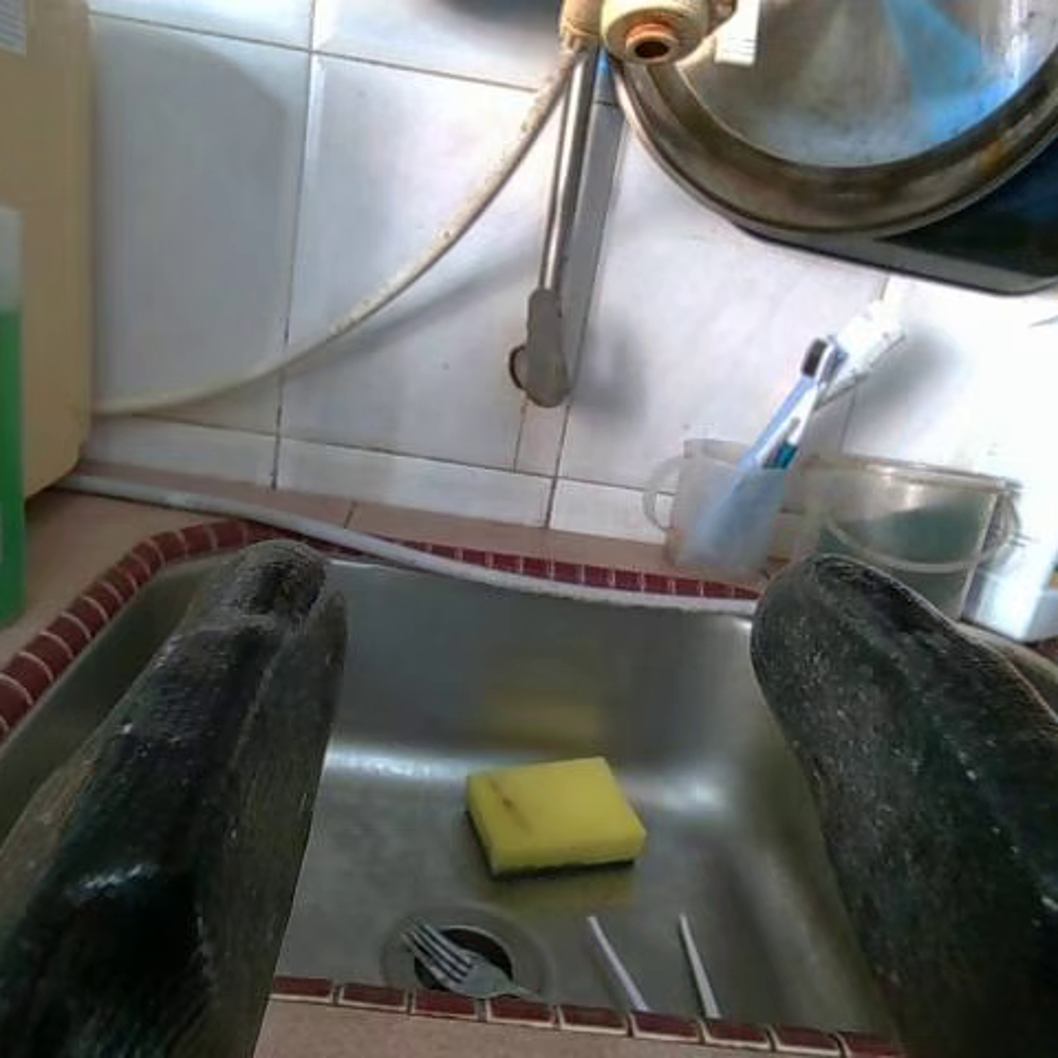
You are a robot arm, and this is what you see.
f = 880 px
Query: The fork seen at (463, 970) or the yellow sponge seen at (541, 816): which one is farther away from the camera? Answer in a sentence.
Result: When the fork seen at (463, 970) and the yellow sponge seen at (541, 816) are compared by camera distance, the farther is the yellow sponge.
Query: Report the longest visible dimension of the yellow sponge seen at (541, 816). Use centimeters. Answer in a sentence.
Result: Measured along its longest side, the yellow sponge seen at (541, 816) is about 9.9 centimeters.
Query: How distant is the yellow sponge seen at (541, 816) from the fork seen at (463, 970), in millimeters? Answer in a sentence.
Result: Measured in 3D, the distance from the fork seen at (463, 970) to the yellow sponge seen at (541, 816) is 105 millimeters.
